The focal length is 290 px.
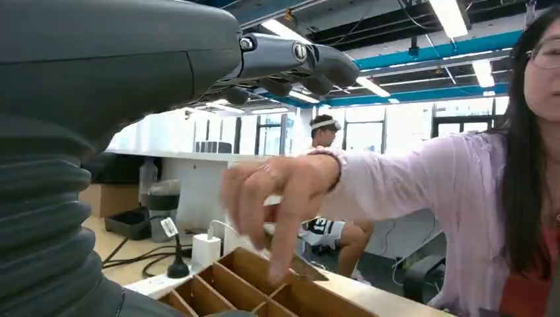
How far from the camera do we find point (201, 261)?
538 millimetres
